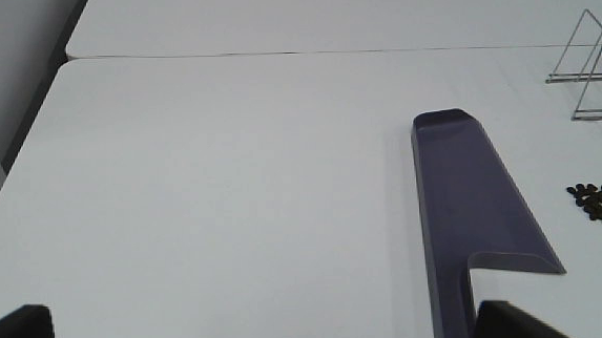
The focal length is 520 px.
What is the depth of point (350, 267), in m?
0.441
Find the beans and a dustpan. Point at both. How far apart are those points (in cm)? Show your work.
Beans: pixel (587, 199), depth ≈ 48.7 cm
Dustpan: pixel (470, 195), depth ≈ 49.2 cm
Difference in the image plane ≈ 10.6 cm
Depth difference = 49.2 - 48.7 = 0.5 cm
Straight-line distance = sqrt(difference in the image plane^2 + depth difference^2) = sqrt(10.6^2 + 0.5^2) = 10.6 cm
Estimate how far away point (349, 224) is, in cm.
47.3
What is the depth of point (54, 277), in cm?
44.4
